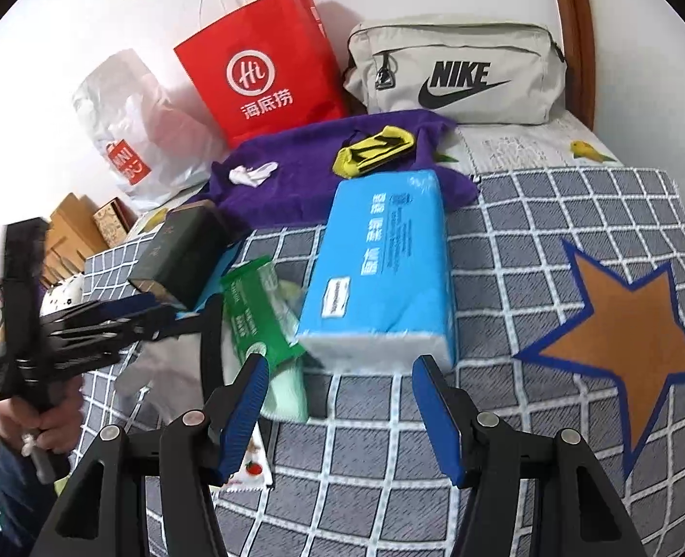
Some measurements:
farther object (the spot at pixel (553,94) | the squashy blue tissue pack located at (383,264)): The spot at pixel (553,94).
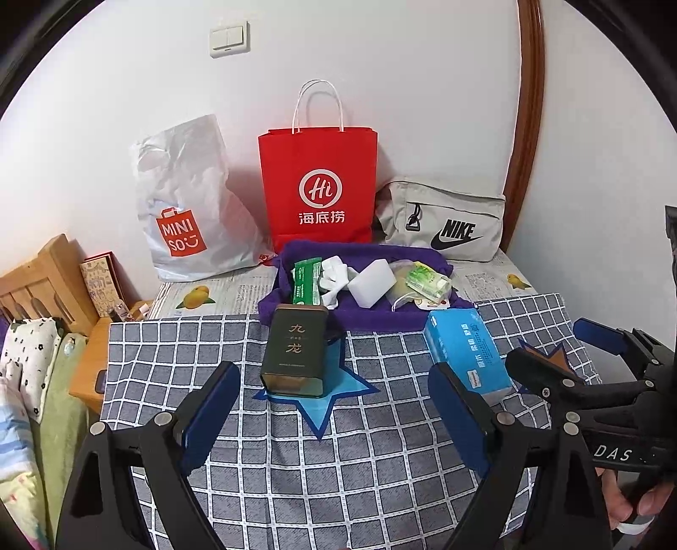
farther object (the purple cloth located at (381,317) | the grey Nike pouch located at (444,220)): The grey Nike pouch.
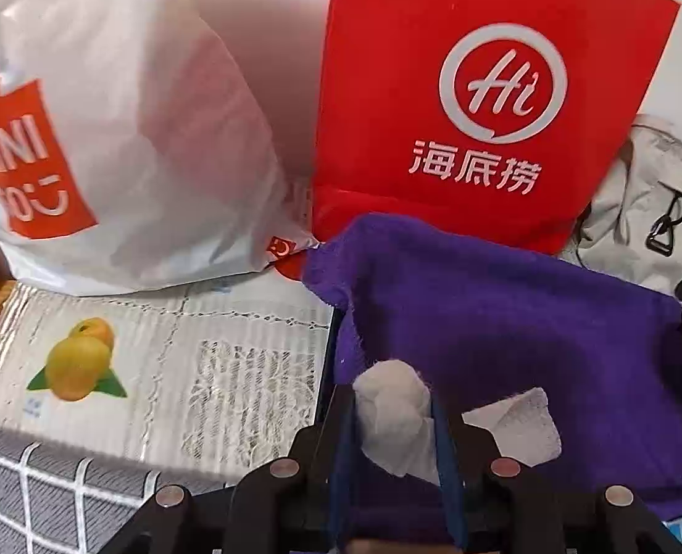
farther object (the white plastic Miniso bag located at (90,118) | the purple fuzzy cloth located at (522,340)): The purple fuzzy cloth.
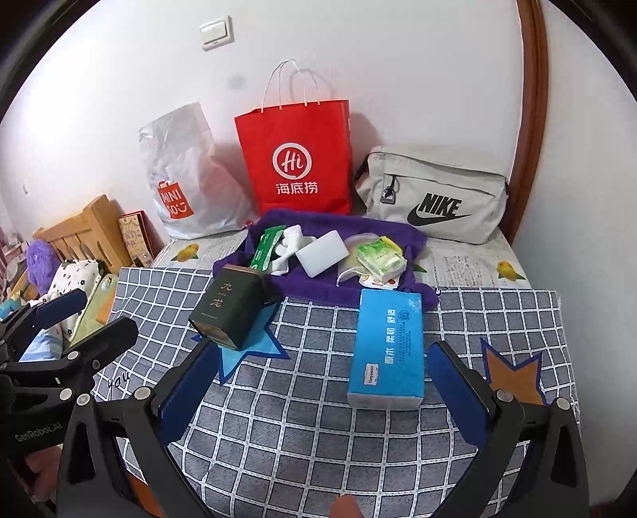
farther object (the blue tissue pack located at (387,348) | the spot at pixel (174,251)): The spot at pixel (174,251).
